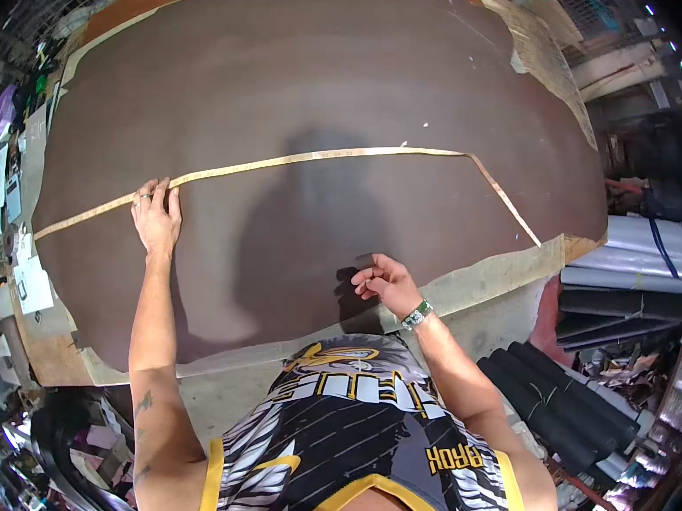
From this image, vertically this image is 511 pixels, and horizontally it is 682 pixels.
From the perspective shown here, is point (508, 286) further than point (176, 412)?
Yes

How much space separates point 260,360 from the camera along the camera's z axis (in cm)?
52.5

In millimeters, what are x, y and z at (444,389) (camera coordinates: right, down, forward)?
(173, 219, 380)

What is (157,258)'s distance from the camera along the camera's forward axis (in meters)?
0.403

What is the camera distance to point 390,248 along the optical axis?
54.7 centimetres

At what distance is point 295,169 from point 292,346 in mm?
357

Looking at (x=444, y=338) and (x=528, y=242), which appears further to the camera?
(x=528, y=242)

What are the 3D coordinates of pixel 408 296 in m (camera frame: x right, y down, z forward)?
(0.106, 0.063, 0.410)

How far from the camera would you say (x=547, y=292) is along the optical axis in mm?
1823

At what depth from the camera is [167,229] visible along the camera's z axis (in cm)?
41.1

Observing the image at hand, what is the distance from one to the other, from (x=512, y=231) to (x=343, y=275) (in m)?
0.492

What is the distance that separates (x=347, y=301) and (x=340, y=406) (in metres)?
0.318

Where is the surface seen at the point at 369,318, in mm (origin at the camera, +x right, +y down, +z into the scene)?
(62, 135, 562)

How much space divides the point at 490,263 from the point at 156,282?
0.749m

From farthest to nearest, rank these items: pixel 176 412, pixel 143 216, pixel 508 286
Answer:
pixel 508 286 > pixel 143 216 > pixel 176 412

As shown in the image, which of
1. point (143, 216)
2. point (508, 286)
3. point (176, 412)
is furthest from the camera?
point (508, 286)

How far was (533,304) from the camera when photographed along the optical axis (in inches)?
69.95

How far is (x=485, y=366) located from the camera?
1693 millimetres

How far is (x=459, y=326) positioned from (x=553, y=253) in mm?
999

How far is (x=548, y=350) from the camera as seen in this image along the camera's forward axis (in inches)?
71.33

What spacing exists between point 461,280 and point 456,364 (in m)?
0.276

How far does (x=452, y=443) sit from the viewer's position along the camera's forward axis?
0.632 feet
